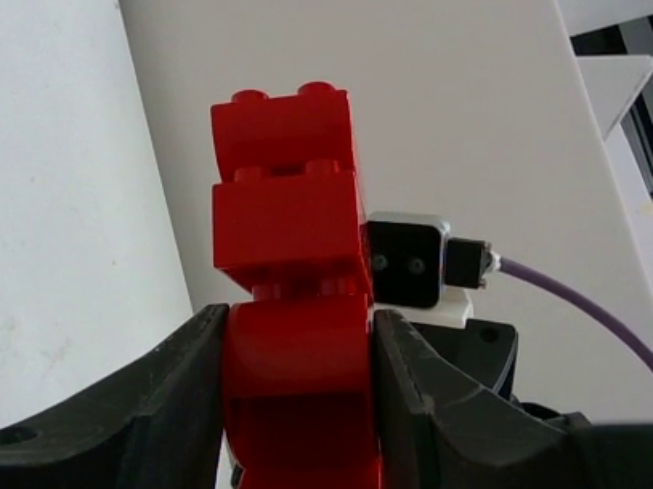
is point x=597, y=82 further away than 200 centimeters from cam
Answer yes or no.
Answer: no
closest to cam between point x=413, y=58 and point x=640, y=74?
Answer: point x=413, y=58
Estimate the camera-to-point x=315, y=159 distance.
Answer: approx. 14.2 centimeters
